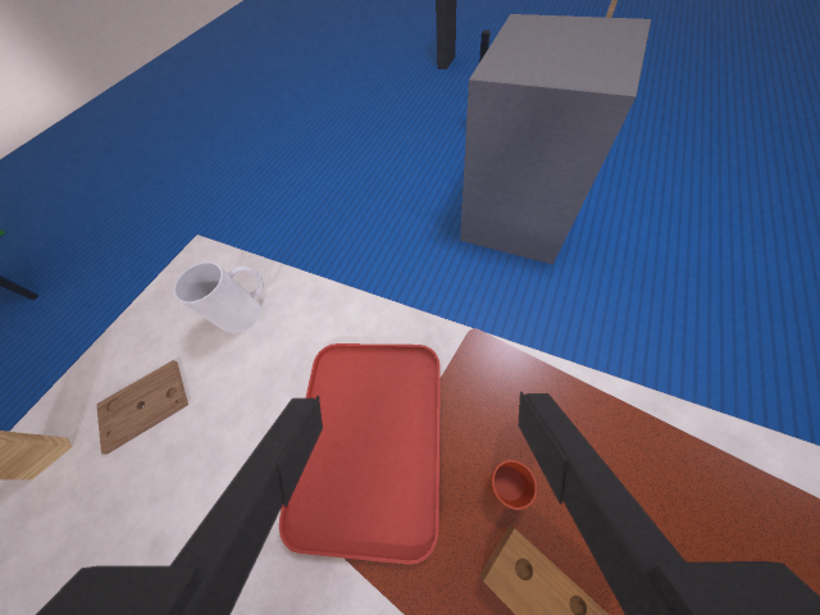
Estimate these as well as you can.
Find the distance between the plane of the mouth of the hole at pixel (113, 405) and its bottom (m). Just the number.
0.004
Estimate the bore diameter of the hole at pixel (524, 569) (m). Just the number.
0.019
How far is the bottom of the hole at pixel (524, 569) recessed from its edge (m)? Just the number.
0.011
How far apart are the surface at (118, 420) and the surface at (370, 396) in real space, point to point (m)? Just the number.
0.402
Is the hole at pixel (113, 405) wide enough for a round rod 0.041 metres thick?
No
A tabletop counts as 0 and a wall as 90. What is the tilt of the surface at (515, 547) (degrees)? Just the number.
0
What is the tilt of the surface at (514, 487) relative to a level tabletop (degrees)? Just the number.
0
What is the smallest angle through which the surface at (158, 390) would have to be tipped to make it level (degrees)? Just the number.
0
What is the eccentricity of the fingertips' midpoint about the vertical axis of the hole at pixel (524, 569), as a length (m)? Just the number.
0.136
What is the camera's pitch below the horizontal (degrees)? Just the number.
60
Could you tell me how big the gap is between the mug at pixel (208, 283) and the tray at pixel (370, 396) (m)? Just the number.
0.151
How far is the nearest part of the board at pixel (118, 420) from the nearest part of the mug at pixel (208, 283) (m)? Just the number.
0.088
